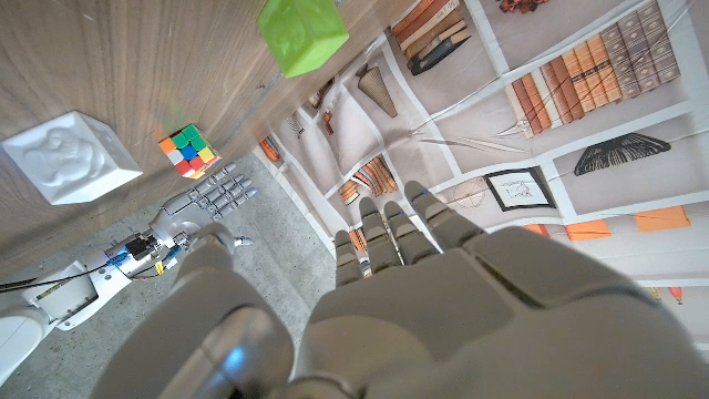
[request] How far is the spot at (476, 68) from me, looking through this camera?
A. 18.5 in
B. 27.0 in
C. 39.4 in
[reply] A.
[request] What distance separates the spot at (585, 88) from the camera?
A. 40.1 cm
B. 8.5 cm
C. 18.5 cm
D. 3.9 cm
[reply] A.
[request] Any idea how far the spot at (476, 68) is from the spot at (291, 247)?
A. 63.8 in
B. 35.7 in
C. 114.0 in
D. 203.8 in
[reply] B.
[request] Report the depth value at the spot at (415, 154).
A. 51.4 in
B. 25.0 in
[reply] B.
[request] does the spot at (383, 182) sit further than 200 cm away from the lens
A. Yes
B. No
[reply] B.
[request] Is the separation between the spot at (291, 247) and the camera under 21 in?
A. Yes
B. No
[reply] B.
